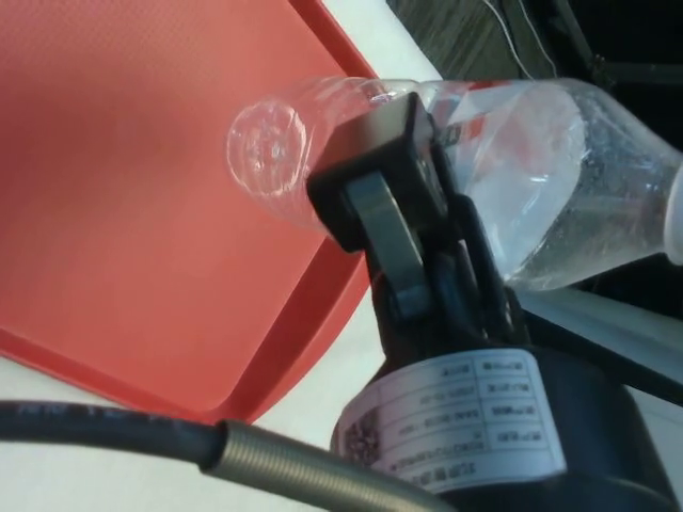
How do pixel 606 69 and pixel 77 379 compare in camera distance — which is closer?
pixel 77 379

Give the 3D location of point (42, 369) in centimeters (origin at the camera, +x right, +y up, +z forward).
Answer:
(-15.3, -5.2, 33.3)

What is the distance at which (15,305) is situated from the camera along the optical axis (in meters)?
0.33

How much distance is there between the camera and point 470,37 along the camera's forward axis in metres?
1.67

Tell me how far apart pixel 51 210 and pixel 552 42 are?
1.80 metres

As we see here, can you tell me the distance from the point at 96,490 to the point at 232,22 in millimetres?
285

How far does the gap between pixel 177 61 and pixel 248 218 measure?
0.10 meters

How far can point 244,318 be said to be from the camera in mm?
430

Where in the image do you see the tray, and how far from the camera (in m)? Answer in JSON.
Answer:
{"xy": [139, 192], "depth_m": 0.358}

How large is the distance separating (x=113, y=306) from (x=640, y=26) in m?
1.64

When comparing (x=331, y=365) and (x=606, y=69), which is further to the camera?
(x=606, y=69)

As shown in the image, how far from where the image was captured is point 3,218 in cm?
31.5

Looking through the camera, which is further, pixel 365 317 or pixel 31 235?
pixel 365 317

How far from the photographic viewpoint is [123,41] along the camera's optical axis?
331 mm

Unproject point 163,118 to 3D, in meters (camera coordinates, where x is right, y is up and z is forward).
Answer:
(-0.098, 0.081, 0.356)

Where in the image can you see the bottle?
[514,165]

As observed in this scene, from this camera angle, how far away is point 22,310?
0.33 m

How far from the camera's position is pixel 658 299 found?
2087 mm

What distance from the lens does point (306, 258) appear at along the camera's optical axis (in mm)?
452
